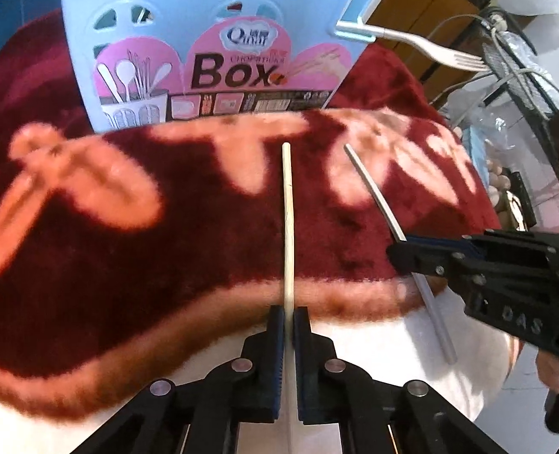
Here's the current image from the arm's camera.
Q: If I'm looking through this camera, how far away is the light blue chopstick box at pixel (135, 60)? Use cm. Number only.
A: 10.2
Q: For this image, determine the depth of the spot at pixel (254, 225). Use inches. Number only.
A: 5.5
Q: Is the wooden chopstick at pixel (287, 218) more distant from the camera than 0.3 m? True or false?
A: false
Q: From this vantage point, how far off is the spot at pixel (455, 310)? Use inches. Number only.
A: 6.2
